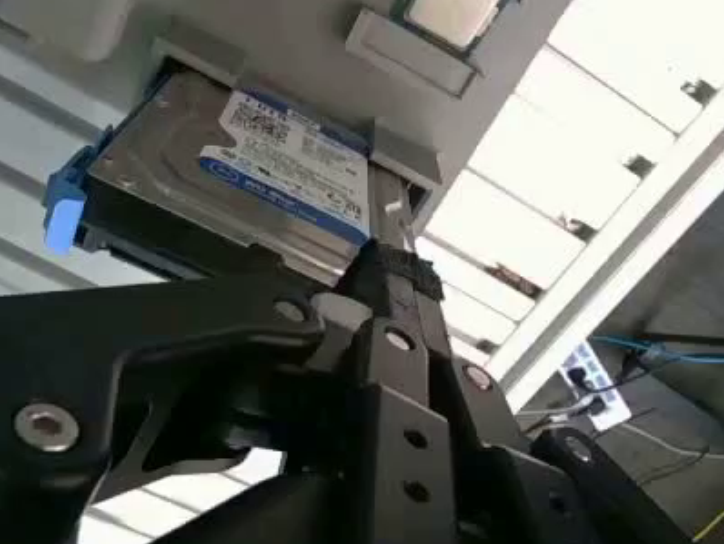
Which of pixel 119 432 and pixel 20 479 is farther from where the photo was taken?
pixel 119 432

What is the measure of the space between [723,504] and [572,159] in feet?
5.02

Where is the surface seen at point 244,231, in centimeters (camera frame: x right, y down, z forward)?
(-3.2, -1.1, 19.7)

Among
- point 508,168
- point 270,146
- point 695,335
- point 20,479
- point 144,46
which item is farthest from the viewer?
point 695,335

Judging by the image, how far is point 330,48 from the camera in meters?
0.31

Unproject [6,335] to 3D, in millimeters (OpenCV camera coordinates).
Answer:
(-40, 7, 79)

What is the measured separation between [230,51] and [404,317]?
199 millimetres

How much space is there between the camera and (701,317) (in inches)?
53.29

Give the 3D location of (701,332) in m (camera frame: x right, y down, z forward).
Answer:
(0.639, 0.114, 1.367)

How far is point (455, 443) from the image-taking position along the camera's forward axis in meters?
0.11

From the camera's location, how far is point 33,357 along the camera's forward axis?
0.257 ft

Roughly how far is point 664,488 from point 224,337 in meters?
1.69

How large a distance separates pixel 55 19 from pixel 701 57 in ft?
0.88

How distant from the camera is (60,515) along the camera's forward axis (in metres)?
0.07

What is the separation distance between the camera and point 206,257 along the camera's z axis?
0.641 feet

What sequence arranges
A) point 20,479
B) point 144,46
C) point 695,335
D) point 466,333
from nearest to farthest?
point 20,479
point 144,46
point 466,333
point 695,335

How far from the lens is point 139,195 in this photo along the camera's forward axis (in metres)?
0.19

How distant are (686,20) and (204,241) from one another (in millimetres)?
240

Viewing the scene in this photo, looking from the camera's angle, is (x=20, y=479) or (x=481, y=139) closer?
(x=20, y=479)

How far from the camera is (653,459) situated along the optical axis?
4.983 feet

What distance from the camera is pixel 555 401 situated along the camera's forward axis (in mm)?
1453

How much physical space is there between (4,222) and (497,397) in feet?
1.03

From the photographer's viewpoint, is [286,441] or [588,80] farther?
[588,80]
